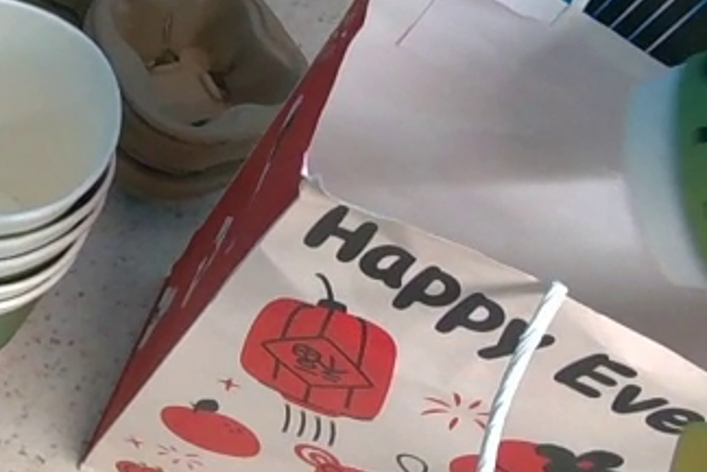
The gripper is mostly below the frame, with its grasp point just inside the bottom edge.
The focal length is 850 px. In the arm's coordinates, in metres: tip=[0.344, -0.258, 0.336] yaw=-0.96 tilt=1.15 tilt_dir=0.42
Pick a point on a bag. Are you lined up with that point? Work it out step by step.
Bag: pixel (382, 372)
Going straight down, the gripper lands: below the image
Error right in the image ≈ 0.071 m
Error up in the image ≈ 0.065 m
Image right, in the arm's axes = (cos(yaw), sin(yaw)) = (cos(-0.96), sin(-0.96)) = (0.574, -0.819)
Image up, in the arm's axes = (-sin(yaw), cos(yaw)) = (0.819, 0.574)
Move = error right · image right + error up · image up = 0.071 · (0.574, -0.819) + 0.065 · (0.819, 0.574) = (0.094, -0.021) m
New position = tip + move = (0.344, -0.258) + (0.094, -0.021) = (0.438, -0.279) m
Length of the move = √(0.094² + (-0.021)²) = 0.096 m
Lined up (within 0.02 m)? 0.096 ≥ 0.02, so no
